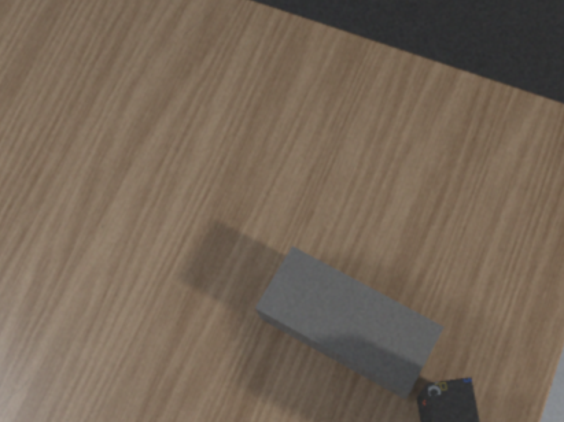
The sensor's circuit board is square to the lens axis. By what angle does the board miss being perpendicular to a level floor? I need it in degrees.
70
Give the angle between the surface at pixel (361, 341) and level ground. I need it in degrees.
0
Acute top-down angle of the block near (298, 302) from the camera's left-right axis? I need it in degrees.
30
